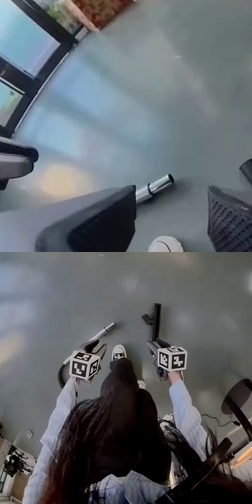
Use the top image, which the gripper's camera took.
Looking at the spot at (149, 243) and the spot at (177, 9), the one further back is the spot at (177, 9).
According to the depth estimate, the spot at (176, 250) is 14 in from the camera.
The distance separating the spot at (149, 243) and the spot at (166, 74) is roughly 24 in.
